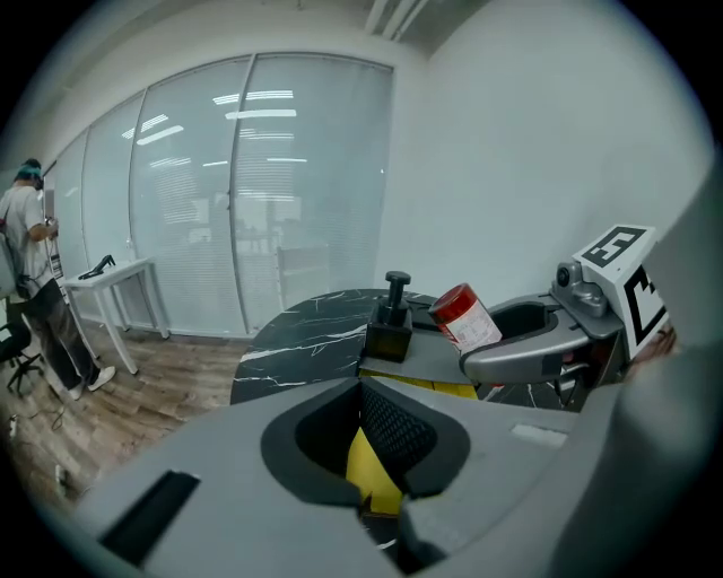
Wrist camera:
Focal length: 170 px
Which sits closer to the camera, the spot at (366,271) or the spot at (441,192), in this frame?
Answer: the spot at (441,192)
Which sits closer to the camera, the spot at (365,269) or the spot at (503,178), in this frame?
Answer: the spot at (503,178)
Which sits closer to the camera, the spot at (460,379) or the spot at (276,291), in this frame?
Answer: the spot at (460,379)
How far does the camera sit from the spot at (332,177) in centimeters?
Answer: approx. 104.4 centimeters
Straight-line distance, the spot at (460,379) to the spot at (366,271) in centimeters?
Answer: approx. 115.7 centimeters
